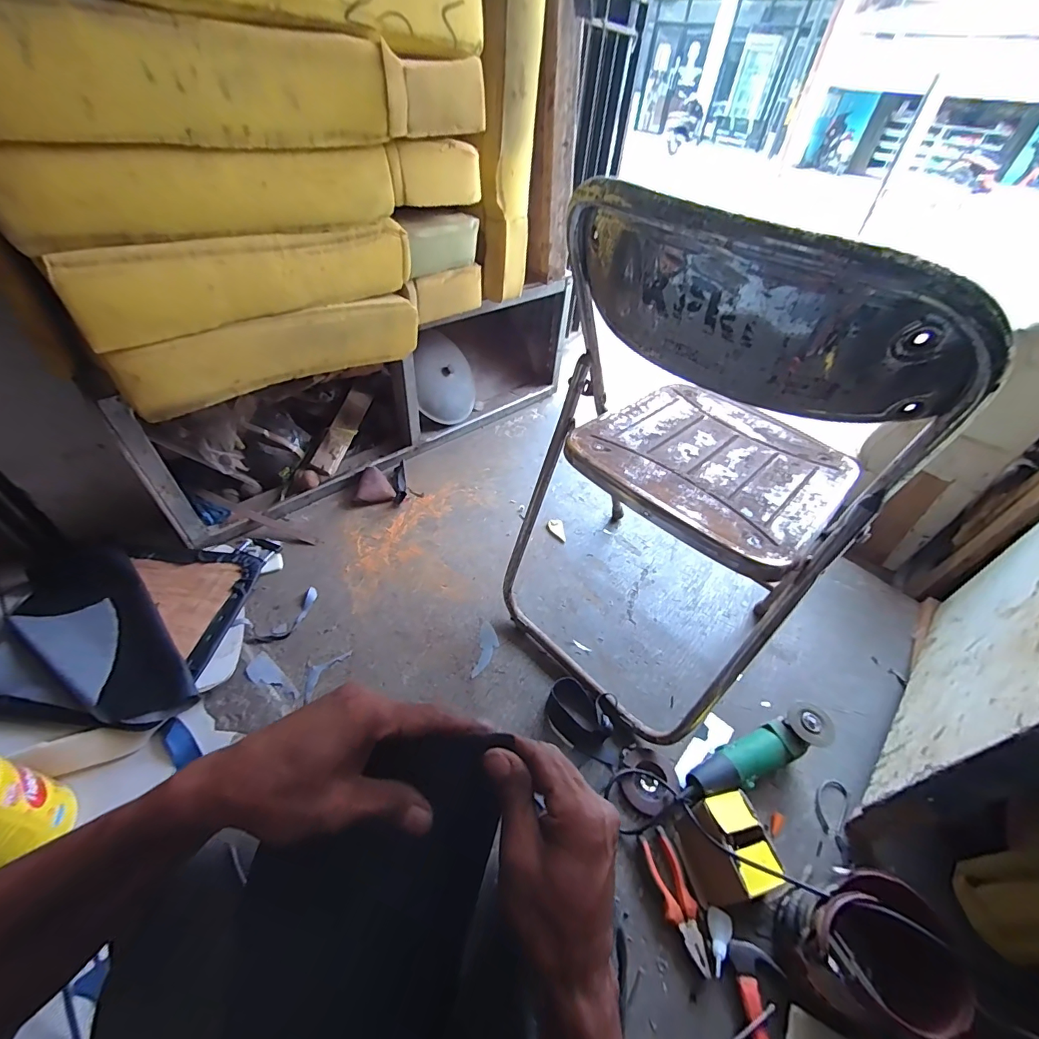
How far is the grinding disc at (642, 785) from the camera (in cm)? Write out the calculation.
Edge pixels: (648, 747), (648, 817)
Real size across the line of sight ~ 11.5 cm
Size in the image = 817 - 747 = 70 px
Focal length ~ 440 px
Depth = focal length * real size / size in the image = 440 * 11.5 / 70 = 72.3 cm
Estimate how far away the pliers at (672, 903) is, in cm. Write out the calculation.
Edge pixels: (656, 829), (709, 978)
Real size across the line of sight ~ 22.4 cm
Size in the image = sqrt((709 - 656)**2 + (978 - 829)**2) = 158 px
Depth = focal length * real size / size in the image = 440 * 22.4 / 158 = 62.4 cm
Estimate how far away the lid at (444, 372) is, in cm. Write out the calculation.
Edge pixels: (440, 332), (448, 427)
Real size across the line of sight ~ 27.8 cm
Size in the image = sqrt((448 - 440)**2 + (427 - 332)**2) = 95 px
Depth = focal length * real size / size in the image = 440 * 27.8 / 95 = 128.8 cm
